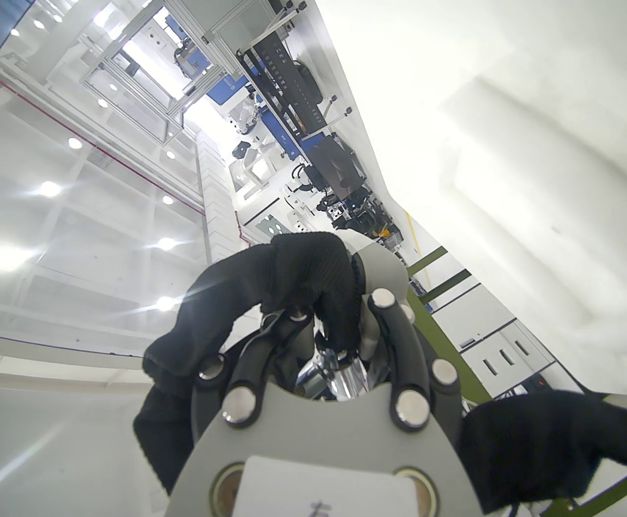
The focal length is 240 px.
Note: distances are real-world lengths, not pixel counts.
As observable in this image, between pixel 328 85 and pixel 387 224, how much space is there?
2459 millimetres

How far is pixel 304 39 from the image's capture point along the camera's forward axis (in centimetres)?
244.5

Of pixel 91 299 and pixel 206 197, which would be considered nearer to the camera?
pixel 91 299

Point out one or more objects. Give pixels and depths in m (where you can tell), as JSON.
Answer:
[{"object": "black cloth sleeve", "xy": [279, 289], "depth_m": 0.085}, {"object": "shiny metal lock", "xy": [343, 378]}]

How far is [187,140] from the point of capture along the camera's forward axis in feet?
17.61

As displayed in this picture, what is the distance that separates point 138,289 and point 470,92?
4.14 m

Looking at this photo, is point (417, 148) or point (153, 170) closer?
point (417, 148)

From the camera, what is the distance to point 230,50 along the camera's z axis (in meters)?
2.27

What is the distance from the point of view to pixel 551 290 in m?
0.24

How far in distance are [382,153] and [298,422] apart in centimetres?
54.9

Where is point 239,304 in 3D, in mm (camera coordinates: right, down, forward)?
(-30, 21, 84)

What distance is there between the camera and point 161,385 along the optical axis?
72 millimetres

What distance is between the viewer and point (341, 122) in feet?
10.76

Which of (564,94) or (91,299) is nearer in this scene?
(564,94)

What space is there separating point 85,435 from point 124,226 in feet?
8.95

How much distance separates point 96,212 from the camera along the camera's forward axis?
10.501 ft

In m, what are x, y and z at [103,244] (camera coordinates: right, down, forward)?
(-3.109, -0.035, 3.100)

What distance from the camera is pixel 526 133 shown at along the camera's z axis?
176 mm
